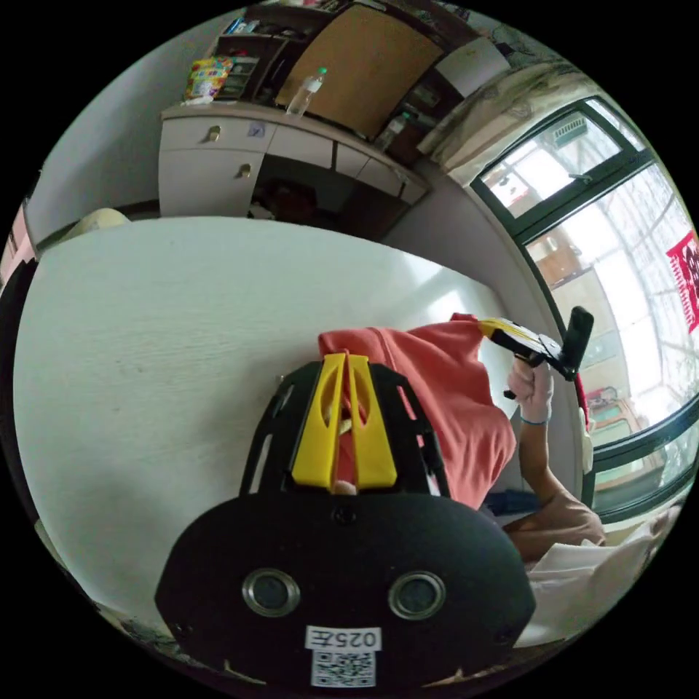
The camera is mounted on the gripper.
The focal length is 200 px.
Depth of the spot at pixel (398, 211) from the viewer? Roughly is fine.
About 109 cm

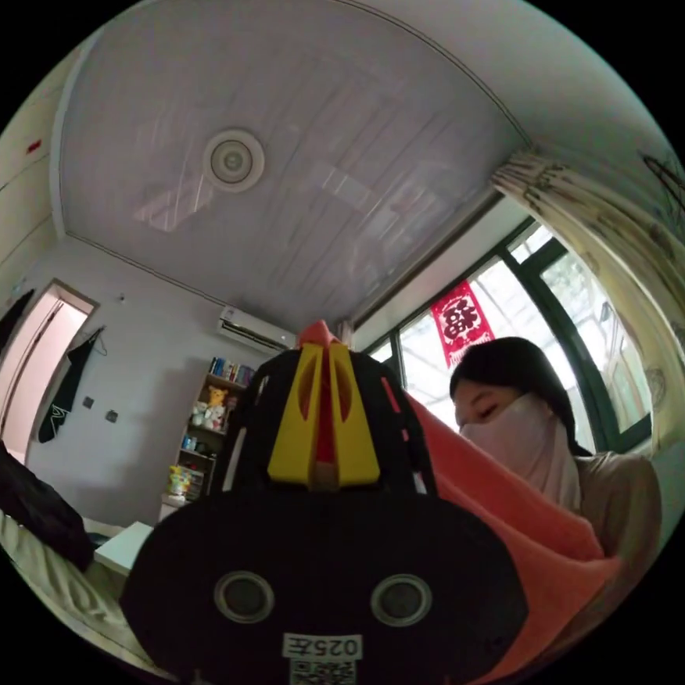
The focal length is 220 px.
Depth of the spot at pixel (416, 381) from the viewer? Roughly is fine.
About 192 cm

